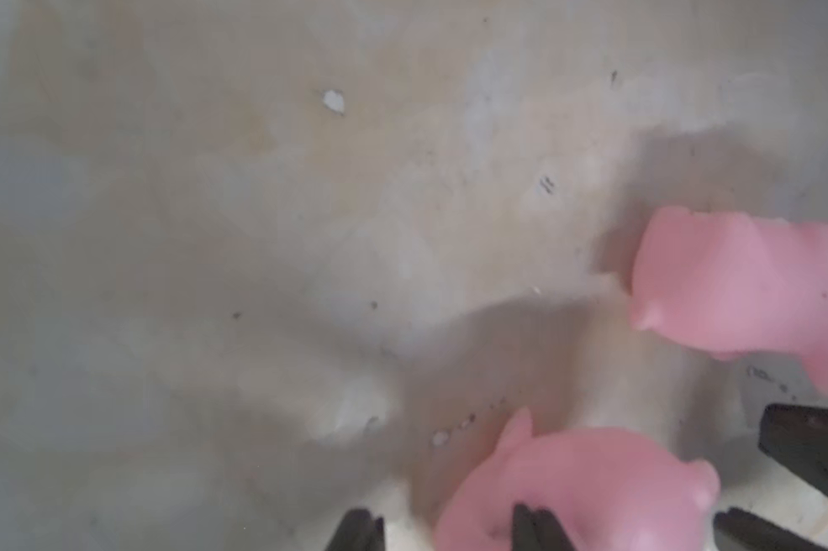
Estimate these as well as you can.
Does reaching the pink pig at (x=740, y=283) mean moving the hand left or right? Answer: right
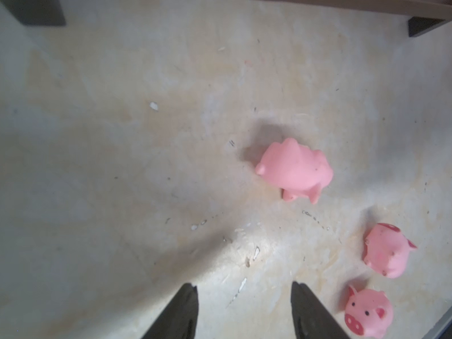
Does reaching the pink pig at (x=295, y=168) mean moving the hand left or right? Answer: right
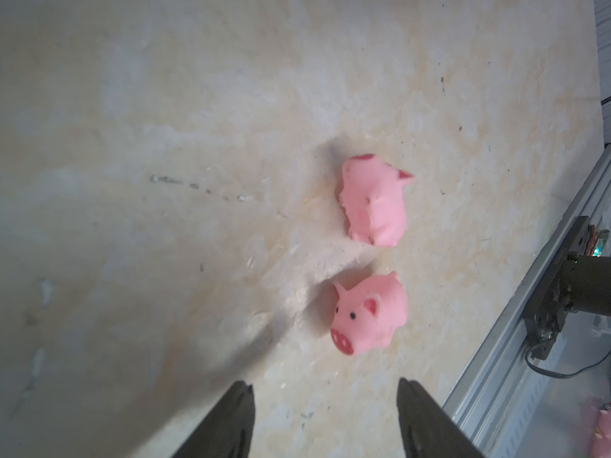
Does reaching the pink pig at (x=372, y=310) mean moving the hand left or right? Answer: right
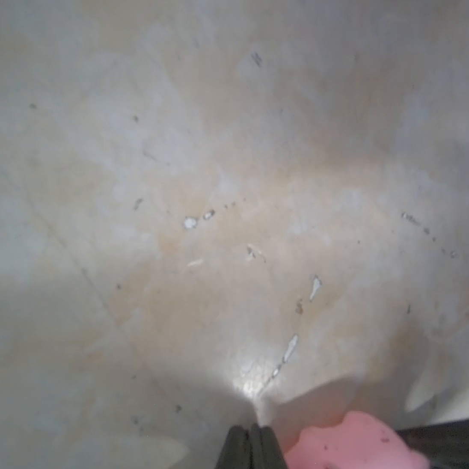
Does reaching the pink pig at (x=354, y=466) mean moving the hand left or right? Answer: right
